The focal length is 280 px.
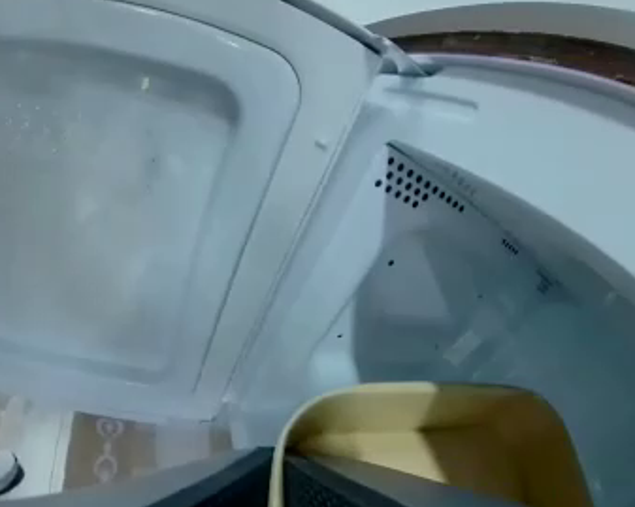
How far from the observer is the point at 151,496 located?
50 mm

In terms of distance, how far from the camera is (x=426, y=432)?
13.0 centimetres

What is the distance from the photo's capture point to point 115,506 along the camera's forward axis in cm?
4.3

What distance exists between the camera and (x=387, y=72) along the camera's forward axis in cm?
11.3

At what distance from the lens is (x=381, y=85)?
0.373 ft
